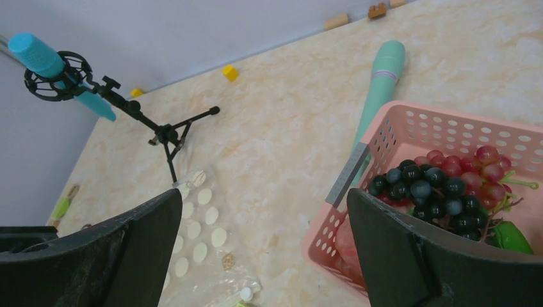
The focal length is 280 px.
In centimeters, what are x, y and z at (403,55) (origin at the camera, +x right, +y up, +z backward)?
(19.9, 15.1, -41.4)

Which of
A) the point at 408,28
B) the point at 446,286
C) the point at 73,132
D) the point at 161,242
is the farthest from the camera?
the point at 73,132

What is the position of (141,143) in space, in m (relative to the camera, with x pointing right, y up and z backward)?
(-0.327, 0.030, -0.691)

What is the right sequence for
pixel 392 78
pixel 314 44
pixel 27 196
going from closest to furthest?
1. pixel 392 78
2. pixel 314 44
3. pixel 27 196

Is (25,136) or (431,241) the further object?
(25,136)

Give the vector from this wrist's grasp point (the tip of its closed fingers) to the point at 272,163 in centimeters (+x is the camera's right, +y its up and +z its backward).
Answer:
(0.5, 0.7, -31.9)

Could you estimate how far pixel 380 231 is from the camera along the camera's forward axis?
0.105 meters

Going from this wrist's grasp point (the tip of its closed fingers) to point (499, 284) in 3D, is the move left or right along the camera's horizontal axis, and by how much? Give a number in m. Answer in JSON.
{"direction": "right", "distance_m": 0.047}

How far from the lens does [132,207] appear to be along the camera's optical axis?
23.04 inches

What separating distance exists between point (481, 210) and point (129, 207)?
0.603 m

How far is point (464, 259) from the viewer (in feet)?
0.200

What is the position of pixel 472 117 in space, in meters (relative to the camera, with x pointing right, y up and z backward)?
(0.201, 0.038, -0.274)

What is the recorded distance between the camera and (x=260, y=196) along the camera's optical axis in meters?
0.446

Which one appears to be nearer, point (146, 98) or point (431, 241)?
point (431, 241)

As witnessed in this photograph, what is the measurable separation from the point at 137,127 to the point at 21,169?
338mm

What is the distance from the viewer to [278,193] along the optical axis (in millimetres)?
434

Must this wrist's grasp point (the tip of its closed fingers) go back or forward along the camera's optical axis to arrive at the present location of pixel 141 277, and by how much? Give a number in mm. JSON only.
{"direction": "back", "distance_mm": 48}

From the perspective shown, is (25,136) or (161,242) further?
(25,136)

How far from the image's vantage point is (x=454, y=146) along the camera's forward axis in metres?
0.320

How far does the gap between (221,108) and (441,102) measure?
1.353ft

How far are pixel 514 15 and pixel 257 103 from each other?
1.397 ft

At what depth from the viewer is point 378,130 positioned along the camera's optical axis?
1.042ft

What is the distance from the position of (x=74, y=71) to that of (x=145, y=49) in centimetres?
29.8

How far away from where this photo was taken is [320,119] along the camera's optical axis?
46.6cm

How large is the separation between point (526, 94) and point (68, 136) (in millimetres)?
1076

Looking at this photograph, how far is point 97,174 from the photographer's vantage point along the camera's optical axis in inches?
28.18

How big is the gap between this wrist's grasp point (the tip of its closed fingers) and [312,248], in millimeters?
165
